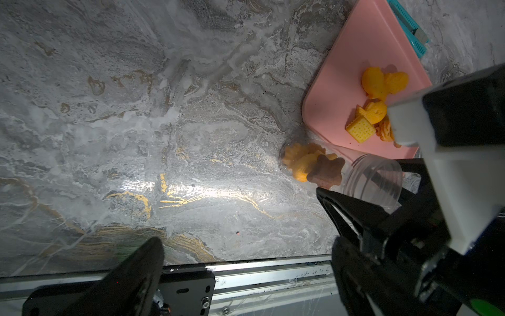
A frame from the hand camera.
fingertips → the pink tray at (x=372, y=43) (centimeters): 35.4
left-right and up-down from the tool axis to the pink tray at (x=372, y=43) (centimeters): 20.4 to the right, 10.3 up
